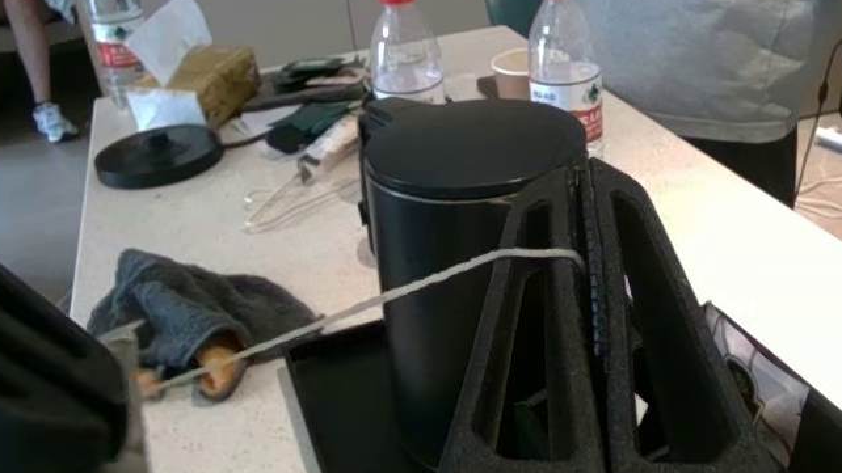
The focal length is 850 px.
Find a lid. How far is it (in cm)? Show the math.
Location: (468, 148)
Edges: (365, 158), (584, 141)
Apparent size = sqrt((584 - 365)^2 + (158 - 141)^2) = 220 px
Actual size ≈ 11.4 cm
Depth = focal length * actual size / apparent size = 850 * 11.4 / 220 = 44.0 cm
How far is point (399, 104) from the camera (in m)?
0.514
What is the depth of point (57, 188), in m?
3.114
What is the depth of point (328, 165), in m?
0.896
